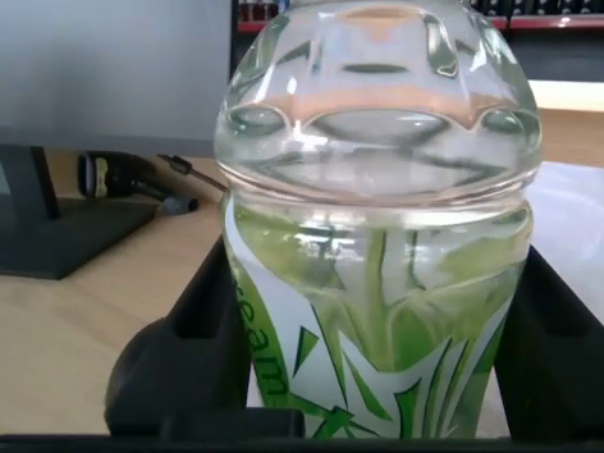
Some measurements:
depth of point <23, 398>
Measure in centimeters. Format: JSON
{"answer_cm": 25.8}
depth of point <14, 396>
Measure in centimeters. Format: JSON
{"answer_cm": 26.1}
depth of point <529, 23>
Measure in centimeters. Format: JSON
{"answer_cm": 147.6}
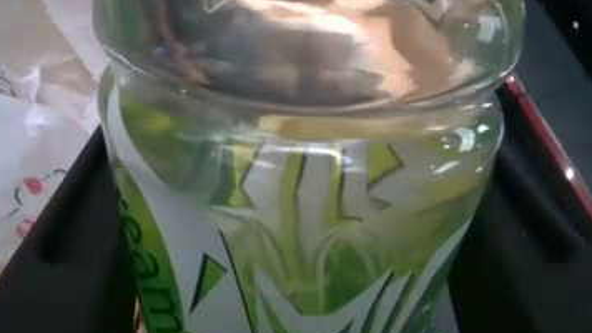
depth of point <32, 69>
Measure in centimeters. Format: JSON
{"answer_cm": 39.3}
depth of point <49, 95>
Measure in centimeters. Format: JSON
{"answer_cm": 39.2}
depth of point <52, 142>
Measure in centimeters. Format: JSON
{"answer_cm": 23.5}
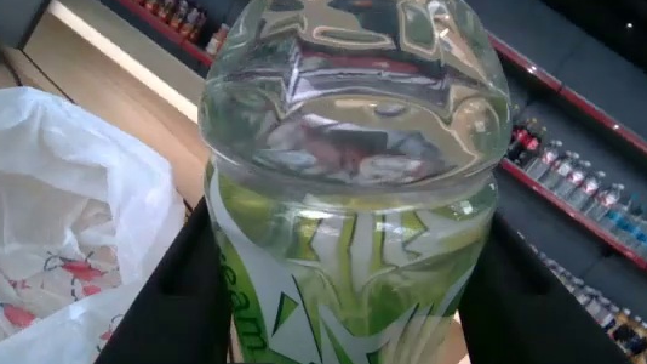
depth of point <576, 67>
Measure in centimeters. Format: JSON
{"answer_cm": 180.6}
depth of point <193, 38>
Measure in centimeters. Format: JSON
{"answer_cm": 182.1}
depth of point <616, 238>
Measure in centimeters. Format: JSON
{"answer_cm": 170.2}
